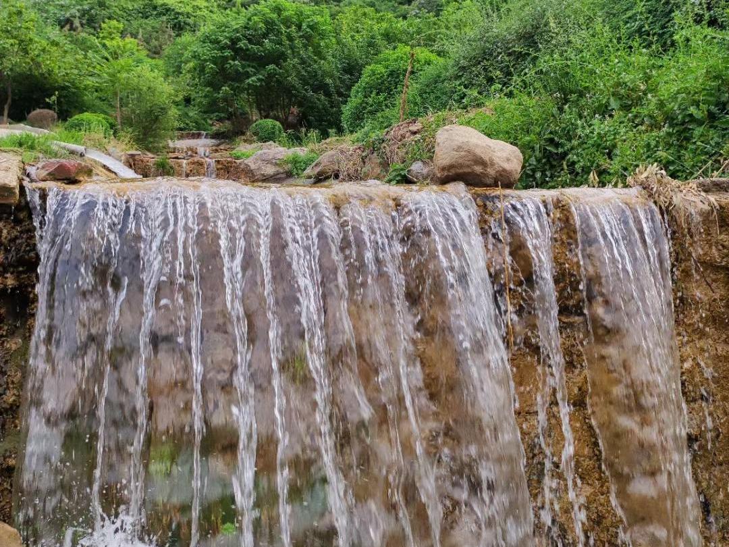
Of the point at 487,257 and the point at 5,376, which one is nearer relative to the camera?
the point at 5,376

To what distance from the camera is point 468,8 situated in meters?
12.6

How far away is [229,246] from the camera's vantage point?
9.26 feet

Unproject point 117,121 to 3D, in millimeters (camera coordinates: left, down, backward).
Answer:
(4709, -2892, -10312)

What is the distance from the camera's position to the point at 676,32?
21.1 ft

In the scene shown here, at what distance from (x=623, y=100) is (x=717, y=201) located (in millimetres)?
2183

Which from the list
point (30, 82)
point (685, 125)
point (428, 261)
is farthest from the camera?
point (30, 82)

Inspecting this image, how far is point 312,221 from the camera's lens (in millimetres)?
3010

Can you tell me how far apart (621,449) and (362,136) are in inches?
252

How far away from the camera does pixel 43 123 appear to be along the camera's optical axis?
36.1ft

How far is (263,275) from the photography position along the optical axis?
2.82m

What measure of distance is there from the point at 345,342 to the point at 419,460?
703 mm

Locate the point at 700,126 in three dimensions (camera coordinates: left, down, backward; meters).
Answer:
(-2.74, -1.20, -4.40)

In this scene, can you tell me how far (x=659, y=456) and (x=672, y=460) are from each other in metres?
0.11

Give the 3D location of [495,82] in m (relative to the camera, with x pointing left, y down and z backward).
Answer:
(-2.06, -3.01, -8.53)

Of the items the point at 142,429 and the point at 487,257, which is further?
the point at 487,257

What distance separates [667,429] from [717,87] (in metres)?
2.96

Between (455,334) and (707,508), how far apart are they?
1984mm

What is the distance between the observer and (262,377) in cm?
263

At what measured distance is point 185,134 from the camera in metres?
15.6

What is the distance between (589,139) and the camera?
505 centimetres

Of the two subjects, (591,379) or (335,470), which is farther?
(591,379)

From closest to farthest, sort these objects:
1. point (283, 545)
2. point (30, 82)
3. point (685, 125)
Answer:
point (283, 545) < point (685, 125) < point (30, 82)
